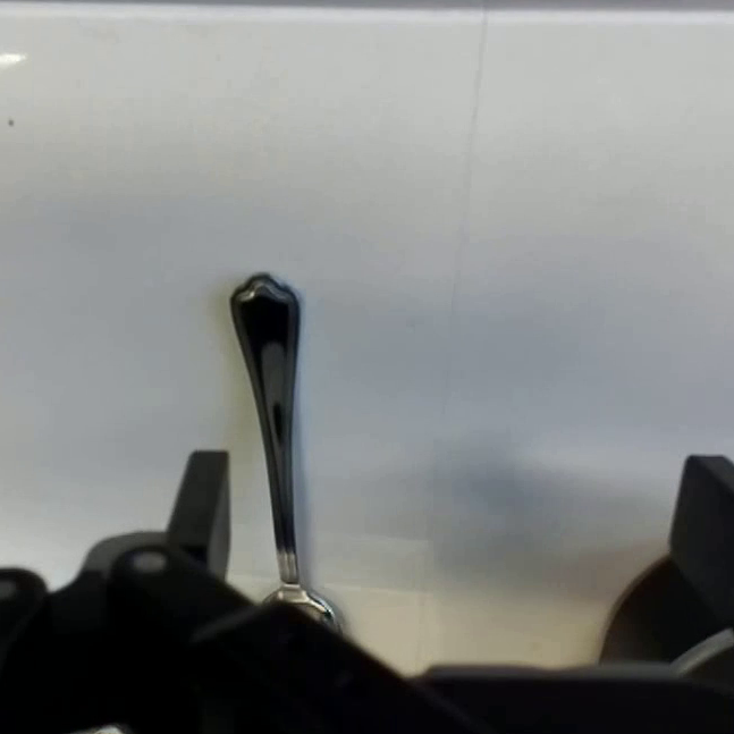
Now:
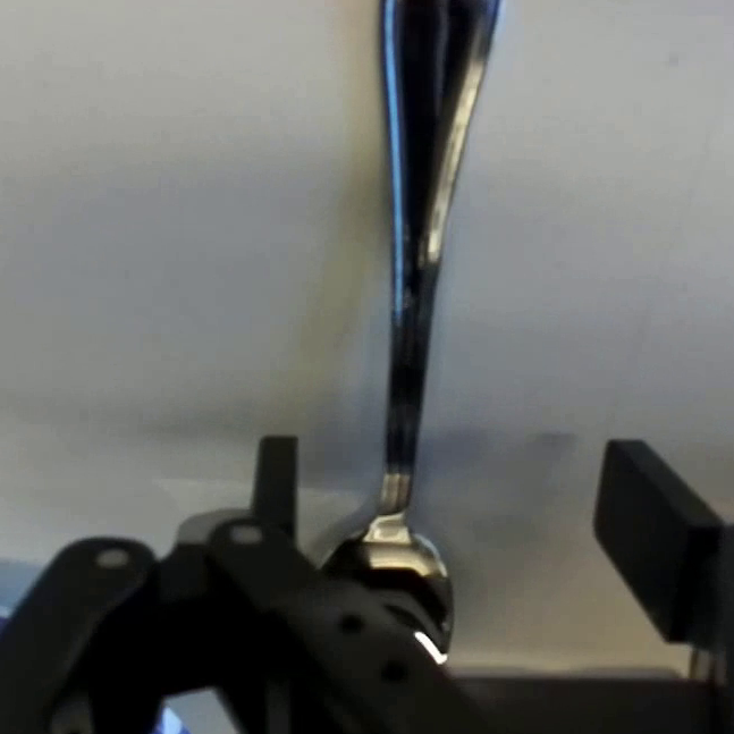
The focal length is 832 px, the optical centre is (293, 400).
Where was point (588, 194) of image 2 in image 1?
[378, 397]
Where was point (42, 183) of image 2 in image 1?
[61, 397]
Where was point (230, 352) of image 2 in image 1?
[179, 485]
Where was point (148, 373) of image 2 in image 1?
[132, 496]
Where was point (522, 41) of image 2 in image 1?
[316, 319]
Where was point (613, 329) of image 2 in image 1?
[416, 472]
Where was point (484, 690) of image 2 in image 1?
on the gripper
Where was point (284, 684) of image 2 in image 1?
on the gripper
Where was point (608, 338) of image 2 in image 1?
[415, 478]
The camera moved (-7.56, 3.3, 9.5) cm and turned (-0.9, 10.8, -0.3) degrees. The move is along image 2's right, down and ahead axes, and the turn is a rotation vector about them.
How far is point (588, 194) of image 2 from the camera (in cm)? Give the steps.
Match in image 1: (378, 397)
Lens distortion: small
Corrected for the turn = (378, 397) rotated by (0.9, -10.8, 0.3) degrees = (221, 384)
Shift in x = 221 - 588 = -367 px
Pixels from centre = 221 - 293 = -72 px
Depth = (focal length × move right - pixels from centre × move ahead) / shift = (832 × (-7.56) - (-72) × 9.5) / (-367) = (-6289.92 - (-684)) / (-367) = -5605.92 / (-367) = 15.3 cm
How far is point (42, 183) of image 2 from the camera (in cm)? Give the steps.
Match in image 1: (61, 397)
Lens distortion: small
Corrected for the turn = (61, 397) rotated by (0.9, -10.8, 0.3) degrees = (-120, 381)
Shift in y = 381 - 183 = 198 px
Pixels from centre = 381 - 400 = -19 px
Depth = (focal length × move down - pixels from centre × move ahead) / shift = (832 × 3.3 - (-19) × 9.5) / 198 = (2745.6 - (-180.5)) / 198 = 2926.1 / 198 = 14.8 cm
